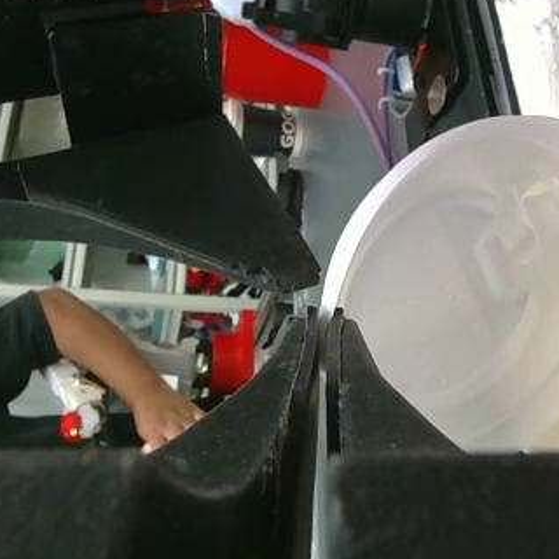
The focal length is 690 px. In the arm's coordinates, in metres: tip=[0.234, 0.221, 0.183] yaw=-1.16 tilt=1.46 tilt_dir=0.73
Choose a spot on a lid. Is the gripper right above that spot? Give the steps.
Lid: pixel (481, 269)
Going straight down, the gripper lands at: (436, 340)
Offset right in the picture ≈ 0.009 m
Offset up in the picture ≈ 0.015 m
Picture right, in the arm's axes = (cos(yaw), sin(yaw)) = (cos(-1.16), sin(-1.16)) = (0.399, -0.917)
Picture up, in the arm's axes = (-sin(yaw), cos(yaw)) = (0.917, 0.399)
Move = offset right × picture right + offset up × picture up = 0.009 × (0.399, -0.917) + 0.015 × (0.917, 0.399) = (0.017, -0.002) m
New position = tip + move = (0.234, 0.221) + (0.017, -0.002) = (0.251, 0.219) m
Distance to move = √(0.017² + (-0.002)²) = 0.017 m
Lined up (within 0.02 m)? 0.017 < 0.02, so yes
